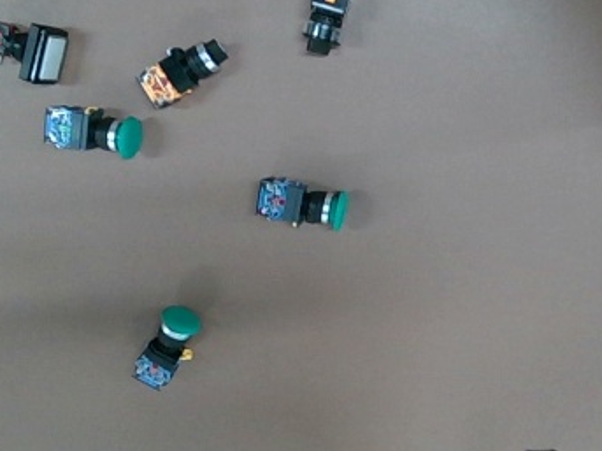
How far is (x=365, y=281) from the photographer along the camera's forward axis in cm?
65.0

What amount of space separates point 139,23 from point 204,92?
0.082 m

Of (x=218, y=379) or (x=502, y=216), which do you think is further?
(x=218, y=379)

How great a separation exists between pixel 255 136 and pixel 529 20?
0.871 ft

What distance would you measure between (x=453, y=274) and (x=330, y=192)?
0.141 m

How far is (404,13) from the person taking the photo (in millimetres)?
587

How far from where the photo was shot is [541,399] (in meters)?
0.655

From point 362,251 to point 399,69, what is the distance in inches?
6.80

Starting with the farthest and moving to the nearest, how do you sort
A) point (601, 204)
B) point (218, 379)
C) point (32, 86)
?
point (218, 379)
point (32, 86)
point (601, 204)

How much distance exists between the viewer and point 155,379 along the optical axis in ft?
2.200

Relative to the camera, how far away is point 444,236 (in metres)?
0.629

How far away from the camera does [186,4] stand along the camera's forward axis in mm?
611

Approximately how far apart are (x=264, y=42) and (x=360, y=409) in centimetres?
36.7

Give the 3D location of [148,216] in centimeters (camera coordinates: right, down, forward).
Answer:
(-14.3, -0.9, 66.3)

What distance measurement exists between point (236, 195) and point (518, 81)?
0.279m

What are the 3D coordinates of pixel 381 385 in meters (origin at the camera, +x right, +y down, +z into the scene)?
(0.081, 0.159, 0.673)

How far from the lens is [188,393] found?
0.703 meters

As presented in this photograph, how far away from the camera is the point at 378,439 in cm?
68.8

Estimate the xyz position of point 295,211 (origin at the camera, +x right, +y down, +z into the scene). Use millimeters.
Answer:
(-3, -13, 612)

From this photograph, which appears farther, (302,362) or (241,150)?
(302,362)

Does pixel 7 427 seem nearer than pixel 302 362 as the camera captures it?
No

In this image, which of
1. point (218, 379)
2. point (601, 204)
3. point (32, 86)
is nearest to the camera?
point (601, 204)

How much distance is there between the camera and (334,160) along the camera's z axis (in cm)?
62.7
